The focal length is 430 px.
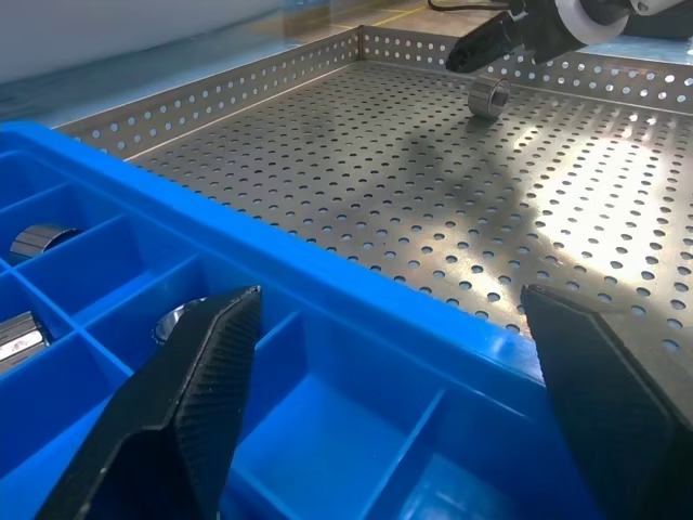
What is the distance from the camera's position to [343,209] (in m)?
0.28

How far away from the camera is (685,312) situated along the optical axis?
208mm

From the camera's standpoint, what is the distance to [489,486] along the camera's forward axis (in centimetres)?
13.5

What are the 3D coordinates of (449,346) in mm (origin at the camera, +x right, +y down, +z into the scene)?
(28, 22, 114)

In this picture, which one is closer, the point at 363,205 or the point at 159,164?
the point at 363,205

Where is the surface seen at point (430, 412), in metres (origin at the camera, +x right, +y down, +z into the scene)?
(0.023, 0.041, 0.117)

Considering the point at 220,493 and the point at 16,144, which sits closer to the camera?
the point at 220,493

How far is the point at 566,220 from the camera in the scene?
0.883 ft

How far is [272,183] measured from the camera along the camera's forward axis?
316mm

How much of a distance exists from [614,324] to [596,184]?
0.891ft

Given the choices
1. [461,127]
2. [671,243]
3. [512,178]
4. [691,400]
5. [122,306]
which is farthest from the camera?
[461,127]

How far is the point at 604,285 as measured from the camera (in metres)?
0.23

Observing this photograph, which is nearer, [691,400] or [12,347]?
[691,400]

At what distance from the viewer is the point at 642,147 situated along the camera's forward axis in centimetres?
33.9

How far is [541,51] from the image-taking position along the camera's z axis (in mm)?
311

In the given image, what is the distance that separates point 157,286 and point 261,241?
1.90 inches

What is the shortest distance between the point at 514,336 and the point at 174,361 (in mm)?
85

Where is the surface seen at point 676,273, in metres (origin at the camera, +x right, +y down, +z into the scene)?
(0.180, 0.005, 0.229)

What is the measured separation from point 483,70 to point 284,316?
440mm

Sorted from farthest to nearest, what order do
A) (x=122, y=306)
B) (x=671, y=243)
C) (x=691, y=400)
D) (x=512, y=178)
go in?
(x=512, y=178) > (x=671, y=243) > (x=122, y=306) > (x=691, y=400)

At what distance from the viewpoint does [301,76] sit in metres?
0.50

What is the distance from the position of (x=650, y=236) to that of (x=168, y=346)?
0.925ft

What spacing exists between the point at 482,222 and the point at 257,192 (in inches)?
6.18
